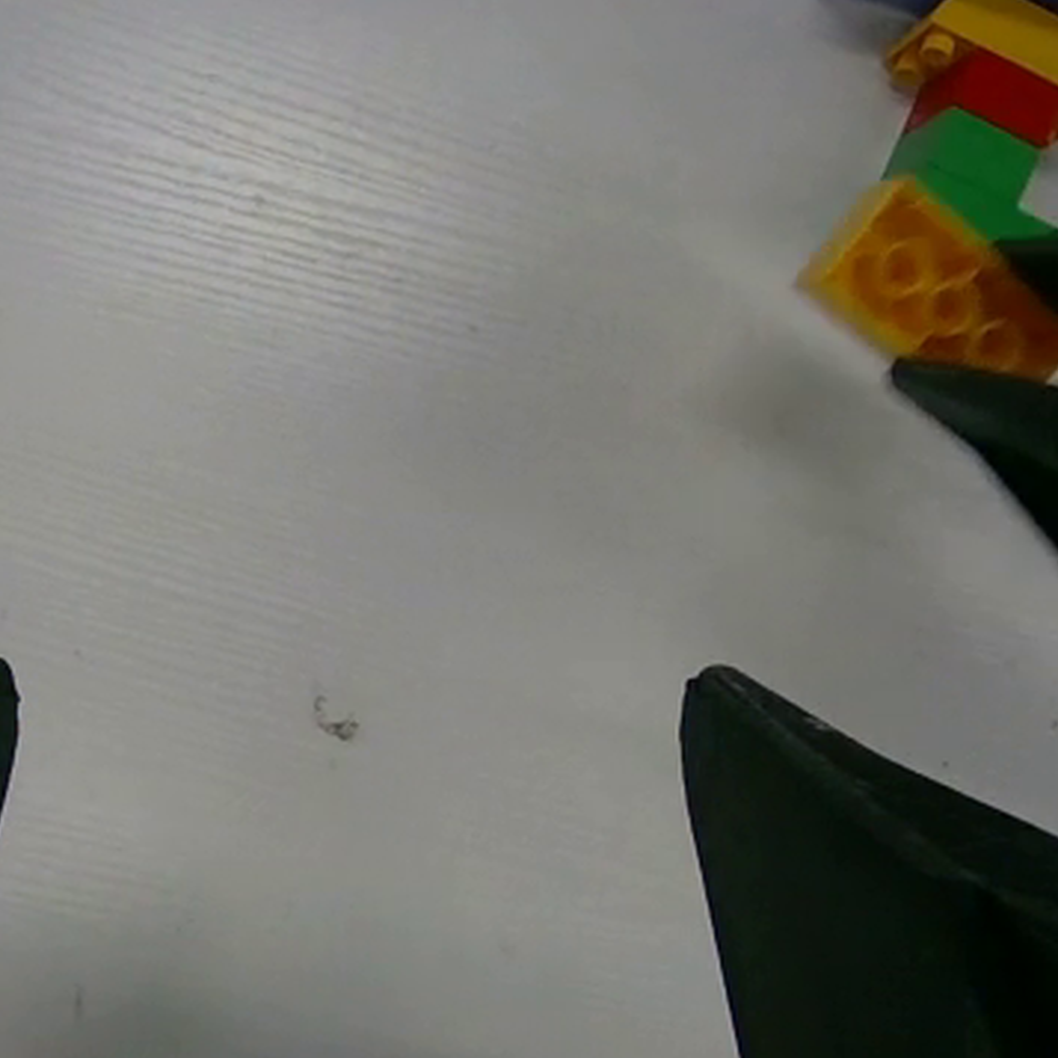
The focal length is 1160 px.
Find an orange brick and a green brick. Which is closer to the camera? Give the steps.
Orange brick: pixel (905, 271), depth ≈ 28.7 cm
Green brick: pixel (958, 143), depth ≈ 33.8 cm
Compare the depths: 28.7 < 33.8
Closer to the camera: orange brick
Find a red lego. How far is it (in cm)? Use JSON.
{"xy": [982, 84], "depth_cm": 33.9}
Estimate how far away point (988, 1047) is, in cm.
7.3
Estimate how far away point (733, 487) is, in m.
0.37
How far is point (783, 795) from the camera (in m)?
0.11
